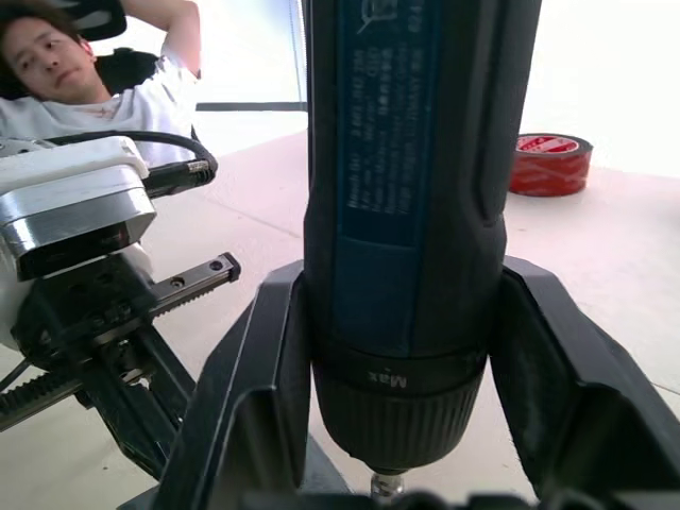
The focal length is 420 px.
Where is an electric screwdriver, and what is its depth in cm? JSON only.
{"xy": [419, 80], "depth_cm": 5.8}
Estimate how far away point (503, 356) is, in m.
0.077
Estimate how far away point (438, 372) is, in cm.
7.7
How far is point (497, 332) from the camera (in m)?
0.079
